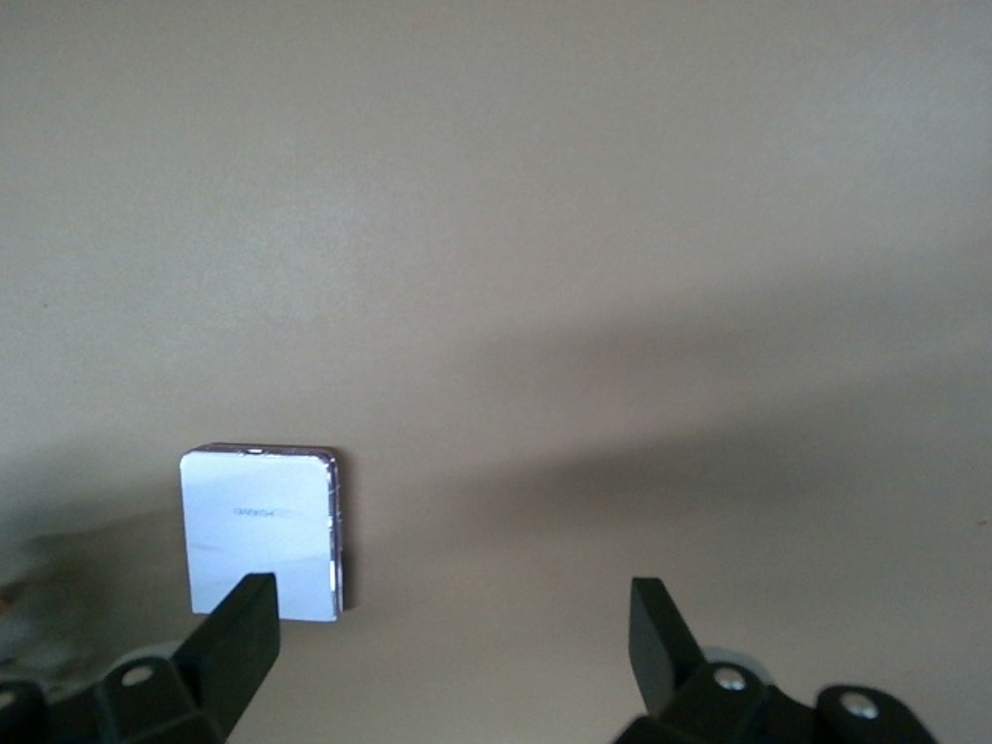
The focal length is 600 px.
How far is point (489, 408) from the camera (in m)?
0.292
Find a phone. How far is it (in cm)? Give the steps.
Position in the image: (259, 502)
Edges: (185, 532), (341, 532)
Apparent size = 341 - 185 = 156 px
True size ≈ 7.7 cm
Distance = focal length * true size / apparent size = 600 * 7.7 / 156 = 29.6 cm
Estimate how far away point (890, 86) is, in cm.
26.4
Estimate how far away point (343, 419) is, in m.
0.295
